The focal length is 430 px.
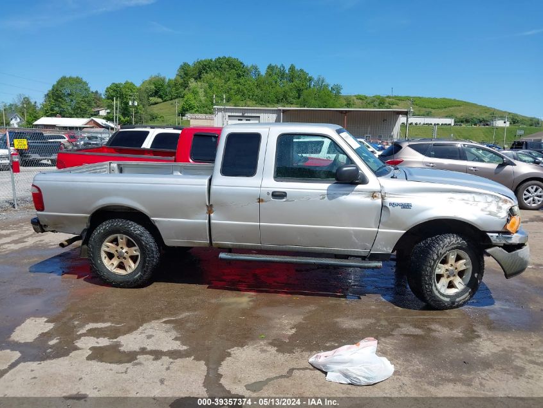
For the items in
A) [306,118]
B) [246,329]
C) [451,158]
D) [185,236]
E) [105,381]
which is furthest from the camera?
[306,118]

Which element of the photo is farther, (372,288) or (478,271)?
(372,288)

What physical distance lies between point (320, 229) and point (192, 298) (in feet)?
5.81

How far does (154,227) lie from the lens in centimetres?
541

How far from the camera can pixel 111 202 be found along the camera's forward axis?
521 cm

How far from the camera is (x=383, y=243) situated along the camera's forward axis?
4774 mm

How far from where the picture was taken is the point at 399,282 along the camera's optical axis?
582 cm

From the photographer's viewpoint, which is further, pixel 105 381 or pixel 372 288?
pixel 372 288

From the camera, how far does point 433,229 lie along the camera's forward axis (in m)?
4.84

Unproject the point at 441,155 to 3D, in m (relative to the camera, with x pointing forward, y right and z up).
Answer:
(11.12, 4.37, 1.26)

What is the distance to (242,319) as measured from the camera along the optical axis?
4617mm

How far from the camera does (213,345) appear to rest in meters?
4.04

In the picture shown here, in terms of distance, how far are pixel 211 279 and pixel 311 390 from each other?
2.83m

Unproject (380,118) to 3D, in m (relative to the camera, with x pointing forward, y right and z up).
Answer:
(46.41, 11.69, 9.17)

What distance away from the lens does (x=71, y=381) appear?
11.3 feet

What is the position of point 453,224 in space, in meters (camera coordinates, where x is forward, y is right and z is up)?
(4.75, 1.99, -0.23)

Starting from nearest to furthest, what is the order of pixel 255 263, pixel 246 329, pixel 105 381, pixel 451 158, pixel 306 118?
1. pixel 105 381
2. pixel 246 329
3. pixel 255 263
4. pixel 451 158
5. pixel 306 118

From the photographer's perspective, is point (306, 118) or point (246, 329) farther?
point (306, 118)

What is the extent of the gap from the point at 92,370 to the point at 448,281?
12.1ft

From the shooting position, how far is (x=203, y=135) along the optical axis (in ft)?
25.9

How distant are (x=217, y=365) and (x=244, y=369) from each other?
9.6 inches

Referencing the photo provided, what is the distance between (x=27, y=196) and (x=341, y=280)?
986cm

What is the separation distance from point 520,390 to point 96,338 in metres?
3.72
